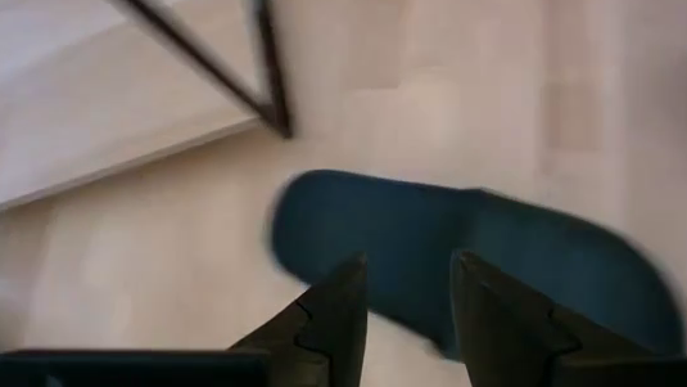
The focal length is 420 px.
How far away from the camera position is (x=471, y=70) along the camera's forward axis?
292mm

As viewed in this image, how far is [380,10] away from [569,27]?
0.449 feet

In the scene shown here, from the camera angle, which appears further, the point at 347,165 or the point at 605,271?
the point at 347,165

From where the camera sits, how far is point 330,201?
26.6 centimetres

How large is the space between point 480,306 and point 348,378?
1.13 inches

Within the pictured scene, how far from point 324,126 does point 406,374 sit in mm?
181

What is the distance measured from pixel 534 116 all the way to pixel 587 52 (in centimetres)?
5.8

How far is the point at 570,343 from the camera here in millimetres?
59

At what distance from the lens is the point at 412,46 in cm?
30.8

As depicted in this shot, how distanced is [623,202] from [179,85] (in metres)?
0.306

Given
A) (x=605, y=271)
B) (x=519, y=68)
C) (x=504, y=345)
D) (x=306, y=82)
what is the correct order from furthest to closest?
(x=306, y=82) → (x=519, y=68) → (x=605, y=271) → (x=504, y=345)

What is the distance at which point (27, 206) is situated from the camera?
0.369 meters

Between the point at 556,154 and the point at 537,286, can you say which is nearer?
the point at 537,286

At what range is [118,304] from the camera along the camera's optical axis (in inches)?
12.78

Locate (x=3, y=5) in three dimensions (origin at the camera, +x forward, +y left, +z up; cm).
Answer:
(37.2, 29.6, 16.3)

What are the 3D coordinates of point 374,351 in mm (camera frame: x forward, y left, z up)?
(266, -20, -102)

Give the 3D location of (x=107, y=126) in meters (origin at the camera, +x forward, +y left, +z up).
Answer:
(0.311, 0.173, 0.049)

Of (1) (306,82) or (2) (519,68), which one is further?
(1) (306,82)

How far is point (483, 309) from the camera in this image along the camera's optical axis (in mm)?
76

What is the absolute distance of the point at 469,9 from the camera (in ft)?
0.994

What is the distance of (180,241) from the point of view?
0.323 metres

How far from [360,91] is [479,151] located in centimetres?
9.8

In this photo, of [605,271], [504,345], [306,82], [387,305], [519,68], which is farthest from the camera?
[306,82]
